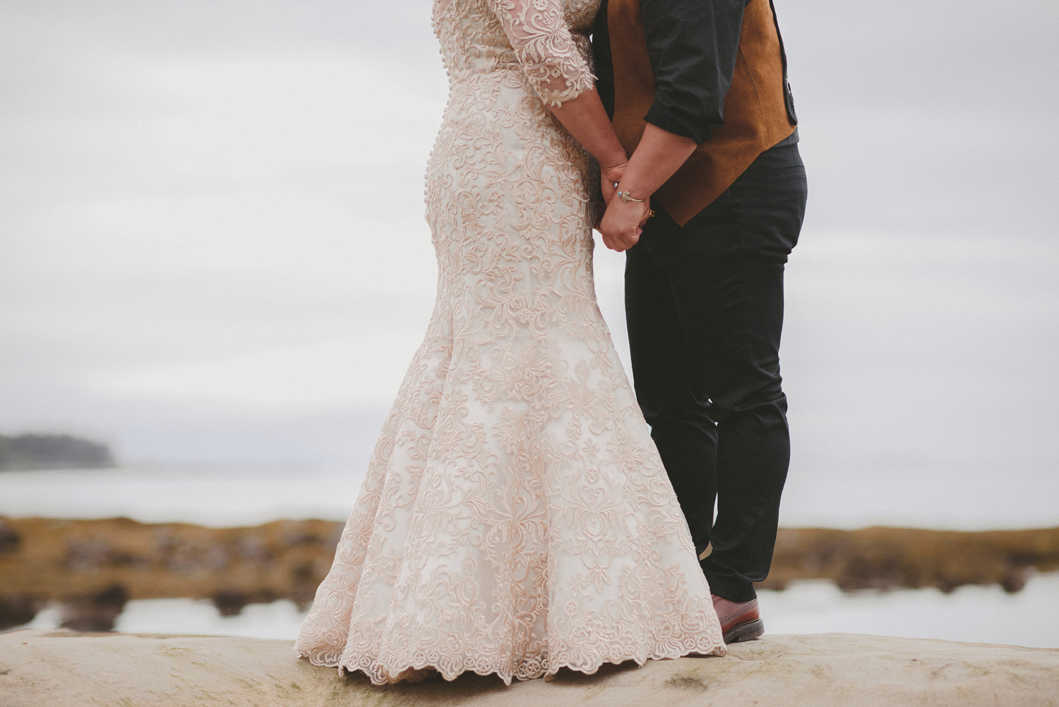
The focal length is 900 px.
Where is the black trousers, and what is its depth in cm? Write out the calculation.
Location: (720, 361)
Endpoints: (717, 592), (762, 154)
Apparent size = √((762 − 717)² + (592 − 154)²) = 440 px
True size ≈ 92.0 cm
Depth = focal length × true size ÷ apparent size = 900 × 92.0 ÷ 440 = 188.2 cm
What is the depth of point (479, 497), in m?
1.729
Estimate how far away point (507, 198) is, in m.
1.851
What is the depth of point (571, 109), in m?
1.825
